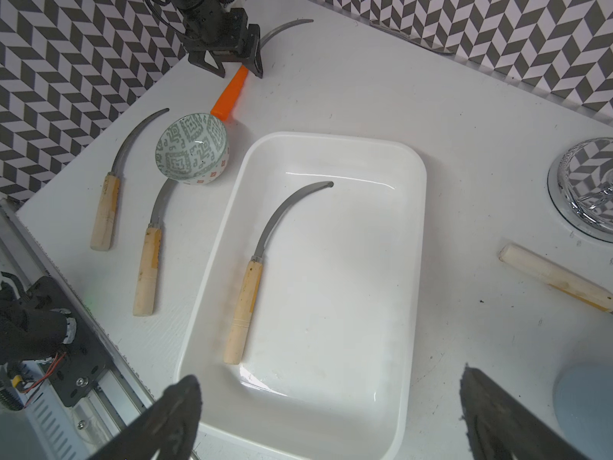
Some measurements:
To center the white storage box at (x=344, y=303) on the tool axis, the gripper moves 4.3 cm right and 13.6 cm down.
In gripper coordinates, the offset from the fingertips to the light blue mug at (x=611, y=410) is 30.9 cm right, 18.0 cm down and 10.4 cm forward.
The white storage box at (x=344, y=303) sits 25.3 cm from the gripper's fingertips.
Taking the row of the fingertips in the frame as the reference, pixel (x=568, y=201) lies above it.
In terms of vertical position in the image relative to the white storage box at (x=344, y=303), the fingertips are further down.
